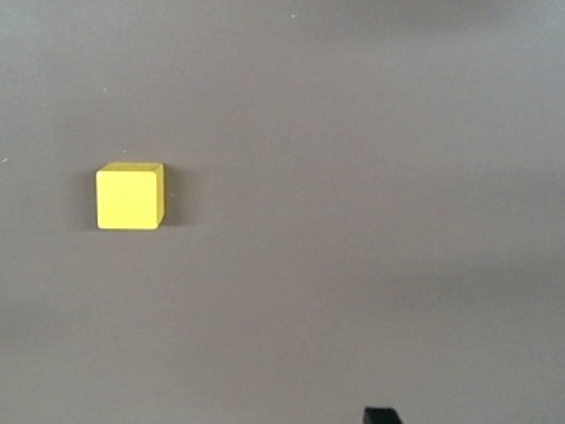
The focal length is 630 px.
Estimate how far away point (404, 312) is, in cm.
58.1
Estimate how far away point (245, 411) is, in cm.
60.9
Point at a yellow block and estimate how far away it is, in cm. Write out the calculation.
Pixel: (129, 189)
Endpoints: (96, 196), (163, 196)
Apparent size = 163 - 96 = 67 px
Real size ≈ 5.5 cm
Depth = focal length · real size / apparent size = 630 · 5.5 / 67 = 51.7 cm
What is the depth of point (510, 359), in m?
0.587
